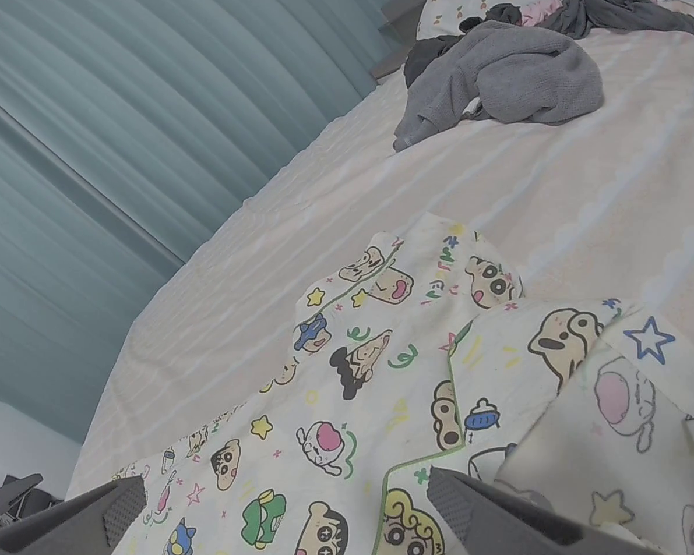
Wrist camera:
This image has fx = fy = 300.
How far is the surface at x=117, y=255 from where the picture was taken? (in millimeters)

1199 mm.

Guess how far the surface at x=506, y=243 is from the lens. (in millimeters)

240 mm.

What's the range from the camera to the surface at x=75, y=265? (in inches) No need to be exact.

44 in.

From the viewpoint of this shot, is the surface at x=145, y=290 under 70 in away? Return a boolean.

True

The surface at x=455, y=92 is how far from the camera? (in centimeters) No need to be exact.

42 cm.

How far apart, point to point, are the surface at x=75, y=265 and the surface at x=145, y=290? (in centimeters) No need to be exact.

40 cm.

